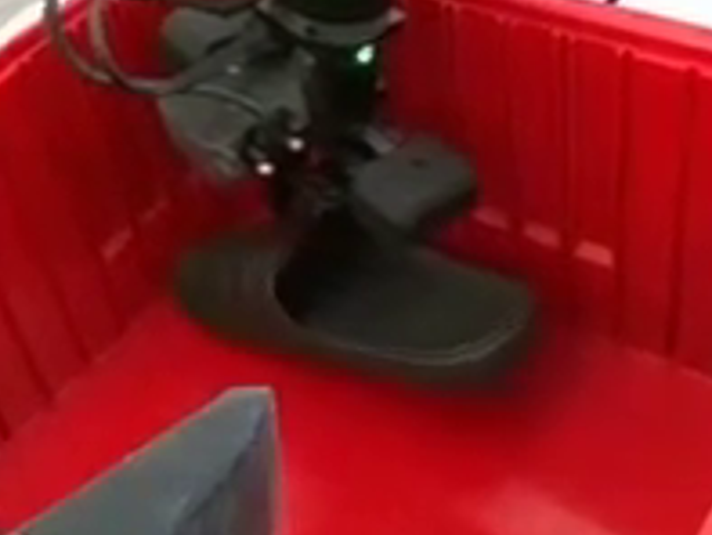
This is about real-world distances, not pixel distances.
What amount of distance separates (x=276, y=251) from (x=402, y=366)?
0.102m

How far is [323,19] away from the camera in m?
0.527

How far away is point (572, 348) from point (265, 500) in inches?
22.45

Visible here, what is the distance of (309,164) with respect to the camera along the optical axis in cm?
58.3

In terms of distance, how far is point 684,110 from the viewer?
0.519 m

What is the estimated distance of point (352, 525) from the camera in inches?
23.69

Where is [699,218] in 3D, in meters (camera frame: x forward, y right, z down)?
(0.553, 0.165, -0.023)

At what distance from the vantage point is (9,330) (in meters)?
0.634

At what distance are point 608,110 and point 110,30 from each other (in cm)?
25.8

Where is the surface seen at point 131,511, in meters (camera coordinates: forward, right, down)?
(0.080, -0.015, 0.016)

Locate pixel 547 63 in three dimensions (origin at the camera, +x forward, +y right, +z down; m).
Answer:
(0.556, 0.093, -0.098)

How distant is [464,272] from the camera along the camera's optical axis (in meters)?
0.652

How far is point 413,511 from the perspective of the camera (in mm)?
600

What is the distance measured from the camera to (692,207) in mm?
553

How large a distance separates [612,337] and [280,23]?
259 millimetres

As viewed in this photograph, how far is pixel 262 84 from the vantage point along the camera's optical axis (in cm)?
53.6

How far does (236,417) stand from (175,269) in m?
0.628
